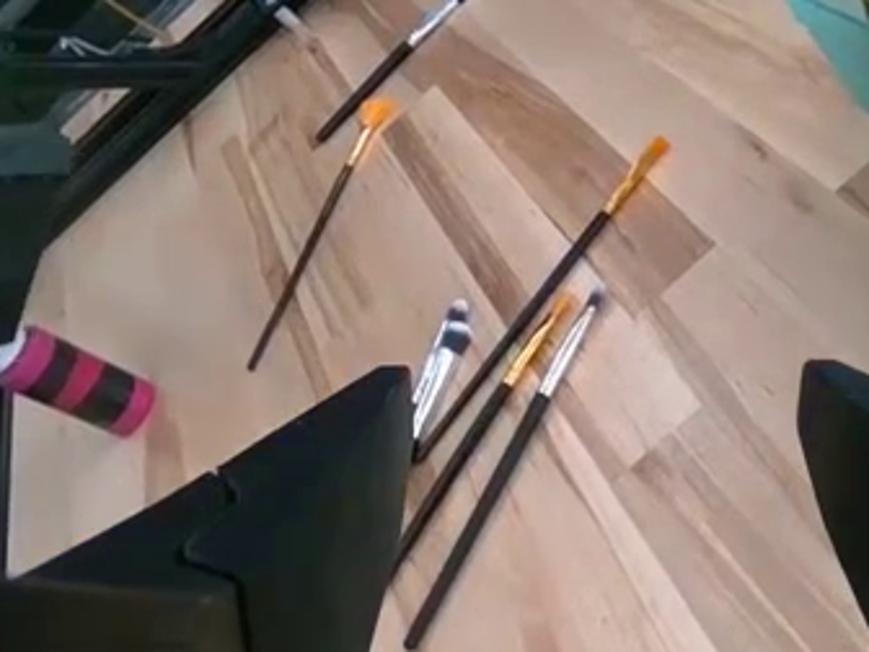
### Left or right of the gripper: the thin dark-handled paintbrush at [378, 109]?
Easy: left.

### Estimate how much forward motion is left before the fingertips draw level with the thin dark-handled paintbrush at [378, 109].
Around 41 cm forward.

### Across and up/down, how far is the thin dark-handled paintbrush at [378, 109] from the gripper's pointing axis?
Shift 11 cm left and 5 cm down.

